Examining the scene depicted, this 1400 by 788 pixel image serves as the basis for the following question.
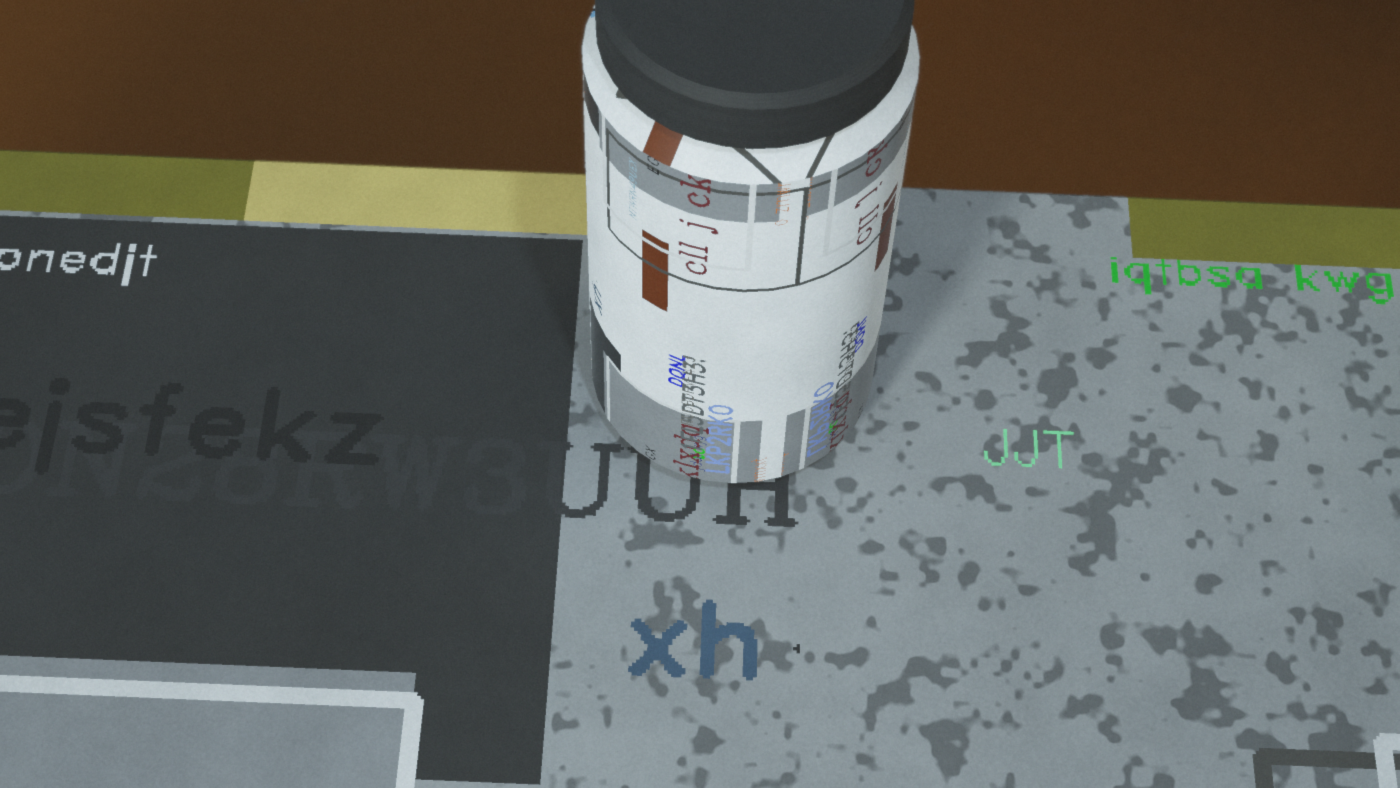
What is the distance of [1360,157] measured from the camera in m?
1.471

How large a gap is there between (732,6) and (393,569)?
15.5cm

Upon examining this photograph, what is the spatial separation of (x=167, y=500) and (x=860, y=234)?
17.0 centimetres

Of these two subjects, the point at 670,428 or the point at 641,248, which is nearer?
the point at 641,248

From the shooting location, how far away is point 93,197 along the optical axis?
0.566 m

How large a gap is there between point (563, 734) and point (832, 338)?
10.0 cm

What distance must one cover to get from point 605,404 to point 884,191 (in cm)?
9.8

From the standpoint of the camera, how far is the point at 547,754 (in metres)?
0.489

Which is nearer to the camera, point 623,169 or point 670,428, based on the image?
point 623,169

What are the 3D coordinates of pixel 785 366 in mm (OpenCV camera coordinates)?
(17, -6, 483)

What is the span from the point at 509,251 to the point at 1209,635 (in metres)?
0.184

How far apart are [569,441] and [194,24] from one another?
41.38 inches

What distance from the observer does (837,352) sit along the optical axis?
1.605 ft

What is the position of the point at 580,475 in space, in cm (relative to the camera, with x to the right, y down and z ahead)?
(-2.7, 1.8, 52.6)

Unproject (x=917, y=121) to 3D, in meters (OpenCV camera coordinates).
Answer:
(0.136, -0.171, 1.479)

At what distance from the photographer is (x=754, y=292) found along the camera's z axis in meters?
0.459

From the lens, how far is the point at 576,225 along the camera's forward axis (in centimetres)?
56.5

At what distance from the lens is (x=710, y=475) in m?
0.517

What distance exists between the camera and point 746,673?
500mm

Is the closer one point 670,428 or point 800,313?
point 800,313

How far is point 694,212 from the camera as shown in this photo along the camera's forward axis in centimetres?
44.1
